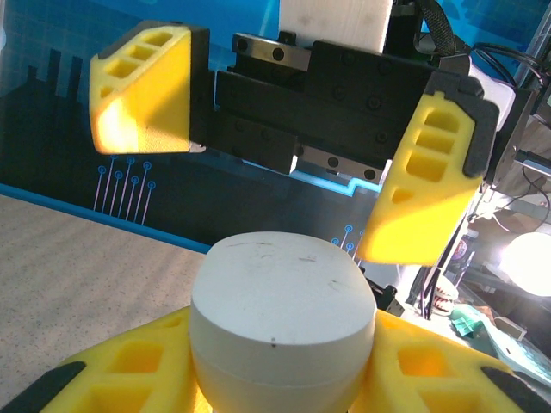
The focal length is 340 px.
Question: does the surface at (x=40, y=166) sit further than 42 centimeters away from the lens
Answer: Yes.

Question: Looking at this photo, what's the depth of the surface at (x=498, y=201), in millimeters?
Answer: Around 711 millimeters.

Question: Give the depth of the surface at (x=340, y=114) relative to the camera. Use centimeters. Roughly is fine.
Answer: Around 16 centimeters.

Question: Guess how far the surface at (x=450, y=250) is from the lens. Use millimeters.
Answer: Around 733 millimeters.

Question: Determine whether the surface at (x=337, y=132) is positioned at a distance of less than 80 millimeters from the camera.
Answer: No.

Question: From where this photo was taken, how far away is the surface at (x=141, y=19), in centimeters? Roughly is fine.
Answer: Around 64 centimeters.

